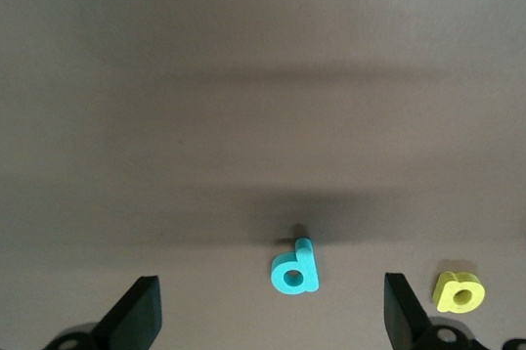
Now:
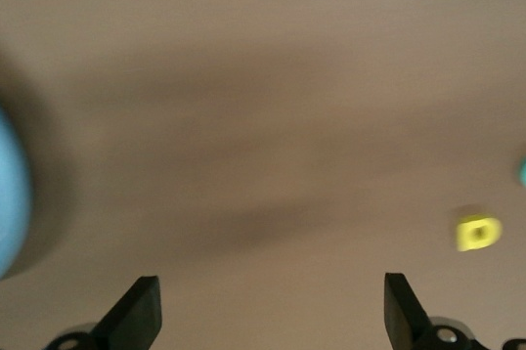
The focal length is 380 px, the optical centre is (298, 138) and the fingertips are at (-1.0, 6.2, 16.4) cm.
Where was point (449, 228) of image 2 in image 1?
[431, 280]
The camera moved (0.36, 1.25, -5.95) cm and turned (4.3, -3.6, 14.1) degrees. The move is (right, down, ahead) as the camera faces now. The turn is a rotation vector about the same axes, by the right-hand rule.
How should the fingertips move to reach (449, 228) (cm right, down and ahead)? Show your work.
In image 1: (431, 280)
Lens distortion: small
Corrected for the turn = (431, 280) rotated by (-4.3, 3.6, -14.1) degrees = (499, 275)
Disparity in x = 499 - 449 = 50 px
Pixels from centre = 499 - 298 = 201 px
Depth = (focal length * move right - pixels from centre * move ahead) / disparity = (380 * 0.36 - 201 * (-5.95)) / 50 = (136.8 - (-1195.95)) / 50 = 1332.75 / 50 = 26.7 cm
Right of the camera = (x - centre x) * depth / focal length = (449 - 298) * 26.7 / 380 = 10.6 cm
Down from the camera = (y - centre y) * depth / focal length = (228 - 138) * 26.7 / 380 = 6.3 cm
Offset = (right, down, depth) - fingertips = (10.6, 6.3, 26.7) - (-1.0, 6.2, 16.4) = (11.6, 0.1, 10.3) cm
Between the fingers? no
